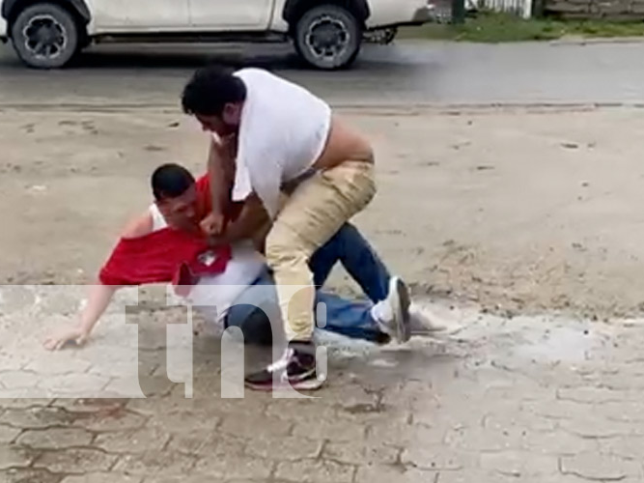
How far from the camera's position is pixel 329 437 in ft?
12.9

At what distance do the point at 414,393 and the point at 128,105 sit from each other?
6826mm

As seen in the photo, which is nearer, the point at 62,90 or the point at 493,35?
the point at 62,90

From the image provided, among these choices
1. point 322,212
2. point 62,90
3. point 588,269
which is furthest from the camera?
point 62,90

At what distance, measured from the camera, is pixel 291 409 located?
418 cm

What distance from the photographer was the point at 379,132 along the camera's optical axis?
9.24 metres

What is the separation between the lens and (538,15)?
17405 millimetres

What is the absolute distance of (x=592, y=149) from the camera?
8.48 m

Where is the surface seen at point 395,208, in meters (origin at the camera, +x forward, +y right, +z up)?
(6.95, 0.39, 0.18)

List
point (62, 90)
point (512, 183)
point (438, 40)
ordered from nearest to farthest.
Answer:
1. point (512, 183)
2. point (62, 90)
3. point (438, 40)

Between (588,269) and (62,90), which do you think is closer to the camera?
(588,269)

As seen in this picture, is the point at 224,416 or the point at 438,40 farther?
the point at 438,40

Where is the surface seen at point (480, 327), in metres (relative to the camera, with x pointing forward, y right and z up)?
(4.96, 0.60, -0.33)

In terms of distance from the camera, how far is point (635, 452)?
11.0ft

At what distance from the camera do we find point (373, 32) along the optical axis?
1306cm

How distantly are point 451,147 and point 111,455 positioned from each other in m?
5.18

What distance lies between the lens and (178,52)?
14.3 metres

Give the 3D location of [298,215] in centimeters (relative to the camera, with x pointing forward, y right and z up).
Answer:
(440, -8, 9)

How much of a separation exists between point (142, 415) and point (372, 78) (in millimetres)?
8427

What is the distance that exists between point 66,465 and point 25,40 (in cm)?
975

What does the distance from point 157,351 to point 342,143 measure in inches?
40.8

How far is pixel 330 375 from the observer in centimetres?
449

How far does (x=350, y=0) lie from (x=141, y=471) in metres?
9.31
